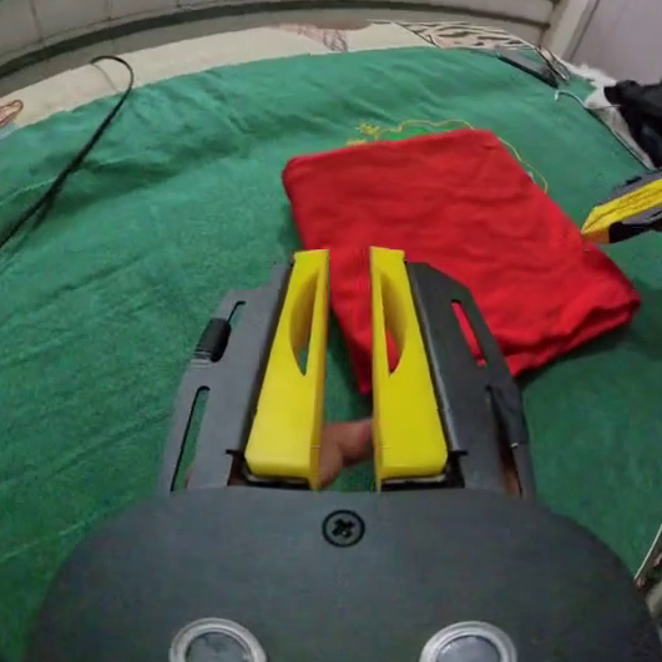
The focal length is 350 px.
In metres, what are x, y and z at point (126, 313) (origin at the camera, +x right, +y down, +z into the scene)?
(-0.158, -0.008, 0.248)

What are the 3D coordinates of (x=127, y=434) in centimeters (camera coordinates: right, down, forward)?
(-13.4, 7.3, 21.3)

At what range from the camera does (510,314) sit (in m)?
0.262

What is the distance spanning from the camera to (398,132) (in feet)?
1.311

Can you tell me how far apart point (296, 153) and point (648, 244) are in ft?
1.687

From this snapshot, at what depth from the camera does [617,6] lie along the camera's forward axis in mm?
1065

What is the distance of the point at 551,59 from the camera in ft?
2.271

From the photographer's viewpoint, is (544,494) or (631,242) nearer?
(544,494)

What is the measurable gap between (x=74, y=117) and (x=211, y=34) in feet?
2.886

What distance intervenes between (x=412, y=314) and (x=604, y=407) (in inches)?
11.18

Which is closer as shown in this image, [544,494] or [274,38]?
[544,494]

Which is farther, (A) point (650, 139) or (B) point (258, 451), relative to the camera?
(A) point (650, 139)

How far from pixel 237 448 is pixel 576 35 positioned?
9.467 feet

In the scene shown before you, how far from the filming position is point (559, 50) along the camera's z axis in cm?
158.3

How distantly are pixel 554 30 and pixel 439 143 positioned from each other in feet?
8.542

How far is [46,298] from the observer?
0.798 feet

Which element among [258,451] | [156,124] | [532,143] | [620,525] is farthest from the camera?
[532,143]

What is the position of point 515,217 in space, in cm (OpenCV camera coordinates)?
(19.5, -11.3, 32.4)

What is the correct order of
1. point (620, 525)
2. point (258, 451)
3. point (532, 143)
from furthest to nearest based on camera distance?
point (532, 143), point (620, 525), point (258, 451)

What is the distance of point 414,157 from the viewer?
322 millimetres

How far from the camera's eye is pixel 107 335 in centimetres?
23.9

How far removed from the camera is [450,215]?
306 millimetres

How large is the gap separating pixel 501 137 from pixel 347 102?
0.239 metres
